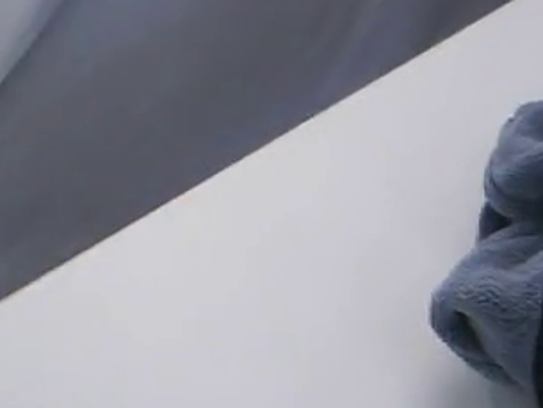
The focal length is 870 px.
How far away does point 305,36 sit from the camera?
1.194 metres

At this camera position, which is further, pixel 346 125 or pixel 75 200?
pixel 75 200

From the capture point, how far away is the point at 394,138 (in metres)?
0.658

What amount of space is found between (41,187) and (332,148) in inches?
25.35

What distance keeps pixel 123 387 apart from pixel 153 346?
3.4cm

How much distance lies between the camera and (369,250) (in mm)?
599

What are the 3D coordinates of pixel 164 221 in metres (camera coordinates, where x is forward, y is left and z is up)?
(0.691, 0.084, -0.014)

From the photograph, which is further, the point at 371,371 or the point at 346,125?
the point at 346,125

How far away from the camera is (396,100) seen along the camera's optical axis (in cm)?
68.3

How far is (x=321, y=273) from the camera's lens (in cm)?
60.2

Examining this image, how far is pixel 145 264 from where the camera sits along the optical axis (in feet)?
2.194

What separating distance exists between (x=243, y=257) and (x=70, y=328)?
142 mm

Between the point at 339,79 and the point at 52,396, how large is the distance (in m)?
0.753

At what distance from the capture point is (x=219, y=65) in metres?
1.177

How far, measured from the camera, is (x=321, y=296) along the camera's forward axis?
23.23 inches

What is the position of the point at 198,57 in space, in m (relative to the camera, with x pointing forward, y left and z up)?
(1.159, 0.097, 0.195)

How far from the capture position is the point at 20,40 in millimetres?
1055

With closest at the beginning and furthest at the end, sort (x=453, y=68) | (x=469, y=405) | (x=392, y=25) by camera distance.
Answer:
(x=469, y=405) < (x=453, y=68) < (x=392, y=25)

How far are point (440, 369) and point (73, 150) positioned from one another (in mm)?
770

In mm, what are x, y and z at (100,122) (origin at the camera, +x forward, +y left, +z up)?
(1170, 232, 110)

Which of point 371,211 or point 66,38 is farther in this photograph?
point 66,38

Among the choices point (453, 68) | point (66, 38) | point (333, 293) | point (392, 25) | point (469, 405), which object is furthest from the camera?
point (392, 25)

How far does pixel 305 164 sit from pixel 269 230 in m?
0.064
